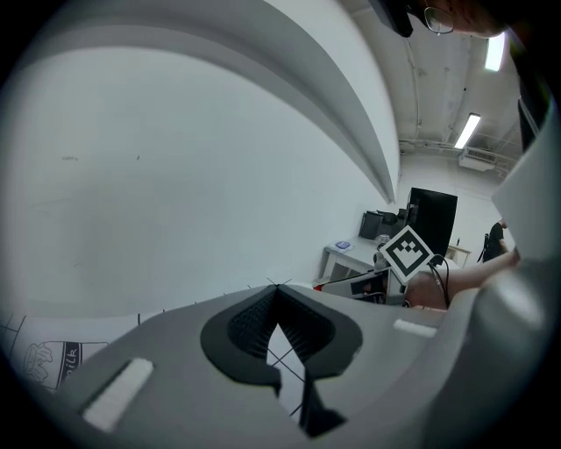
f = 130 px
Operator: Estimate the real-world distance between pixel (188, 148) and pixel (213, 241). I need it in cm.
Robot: 23.3 centimeters
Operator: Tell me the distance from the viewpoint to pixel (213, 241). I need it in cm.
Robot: 32.5 centimeters
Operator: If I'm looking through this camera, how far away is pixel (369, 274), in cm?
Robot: 18.7 centimeters
